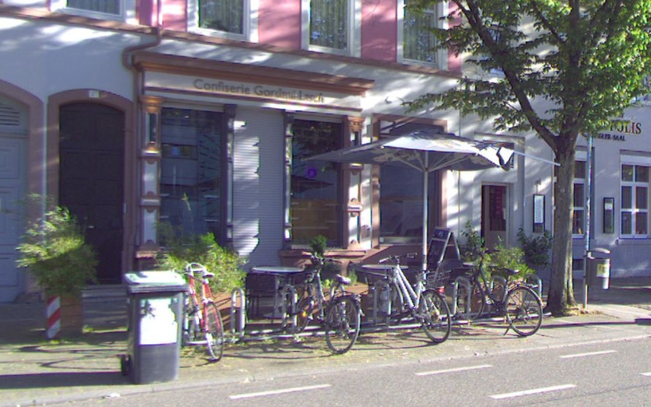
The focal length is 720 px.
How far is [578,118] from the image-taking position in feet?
39.0

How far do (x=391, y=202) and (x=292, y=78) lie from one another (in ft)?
16.6

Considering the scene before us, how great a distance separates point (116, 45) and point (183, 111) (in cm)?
160

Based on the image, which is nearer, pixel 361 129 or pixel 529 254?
pixel 361 129

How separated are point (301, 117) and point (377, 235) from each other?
9.77ft

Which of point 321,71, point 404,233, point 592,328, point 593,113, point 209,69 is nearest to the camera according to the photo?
point 592,328

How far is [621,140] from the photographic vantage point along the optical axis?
18.7m

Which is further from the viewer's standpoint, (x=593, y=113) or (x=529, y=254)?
(x=529, y=254)

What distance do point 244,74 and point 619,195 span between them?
11.2 m

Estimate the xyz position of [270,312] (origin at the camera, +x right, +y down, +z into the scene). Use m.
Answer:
(-0.83, 1.64, 11.54)

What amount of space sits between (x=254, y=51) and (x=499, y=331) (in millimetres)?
7652

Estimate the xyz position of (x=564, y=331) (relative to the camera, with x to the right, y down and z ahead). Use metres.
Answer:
(3.46, 1.80, 10.00)

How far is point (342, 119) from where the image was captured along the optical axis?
1539 centimetres

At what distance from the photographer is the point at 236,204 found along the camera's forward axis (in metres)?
14.7

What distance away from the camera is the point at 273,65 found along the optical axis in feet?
49.1

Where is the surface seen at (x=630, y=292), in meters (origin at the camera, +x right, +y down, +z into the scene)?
(6.40, 1.80, 14.23)

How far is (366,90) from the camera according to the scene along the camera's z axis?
1578 centimetres

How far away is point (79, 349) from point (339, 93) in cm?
769

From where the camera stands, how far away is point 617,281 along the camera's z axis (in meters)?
16.5

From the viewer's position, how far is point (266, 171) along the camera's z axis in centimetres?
1491

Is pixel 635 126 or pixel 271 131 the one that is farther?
pixel 635 126

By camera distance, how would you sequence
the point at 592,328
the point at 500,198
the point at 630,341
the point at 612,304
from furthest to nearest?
the point at 500,198, the point at 612,304, the point at 592,328, the point at 630,341

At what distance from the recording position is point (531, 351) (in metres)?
8.73
